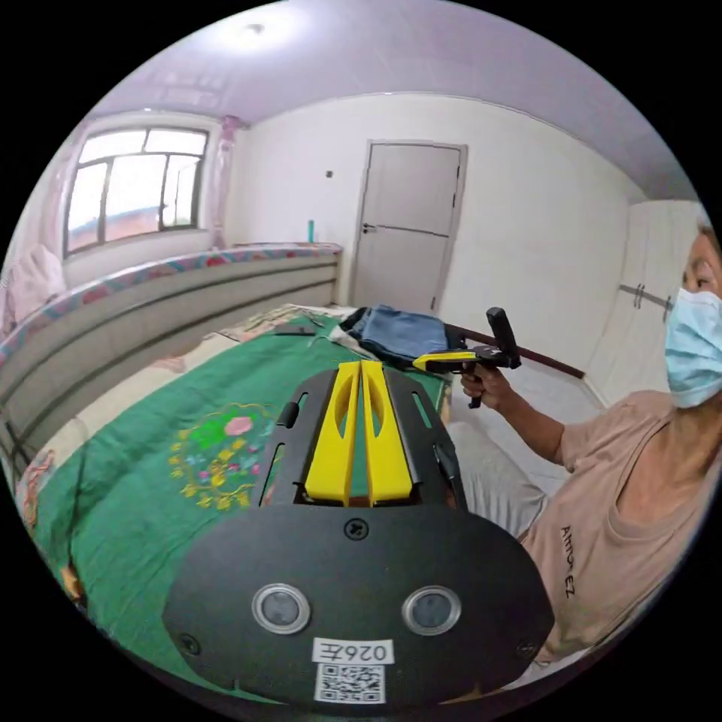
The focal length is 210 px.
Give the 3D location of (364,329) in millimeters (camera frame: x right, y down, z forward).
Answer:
(7, -189, 1010)

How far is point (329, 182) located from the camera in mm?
2378

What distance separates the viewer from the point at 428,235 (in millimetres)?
2376

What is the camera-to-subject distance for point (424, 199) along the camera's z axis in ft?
7.030

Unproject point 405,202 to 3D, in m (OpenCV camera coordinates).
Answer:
(0.561, -2.176, 2.245)

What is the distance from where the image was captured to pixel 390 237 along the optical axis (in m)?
2.555

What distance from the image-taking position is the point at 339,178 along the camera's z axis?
2.312 meters

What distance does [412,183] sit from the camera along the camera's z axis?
6.812ft

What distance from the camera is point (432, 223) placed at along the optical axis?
2272mm

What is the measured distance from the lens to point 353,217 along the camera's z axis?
255.9 cm

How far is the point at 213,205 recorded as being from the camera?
257.0cm
